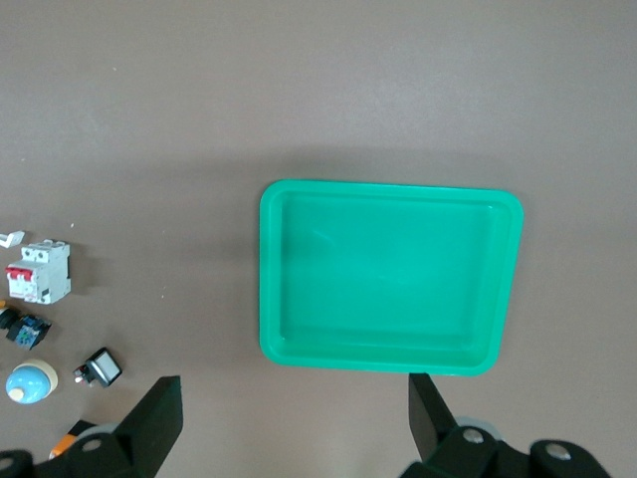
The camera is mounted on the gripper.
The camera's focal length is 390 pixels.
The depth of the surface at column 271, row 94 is 48.0 cm.
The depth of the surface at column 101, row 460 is 9.6 cm.
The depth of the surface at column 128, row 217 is 52.9 cm.
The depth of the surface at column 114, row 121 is 49.7 cm.
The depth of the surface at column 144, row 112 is 49.2 cm.
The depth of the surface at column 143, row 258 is 54.4 cm.
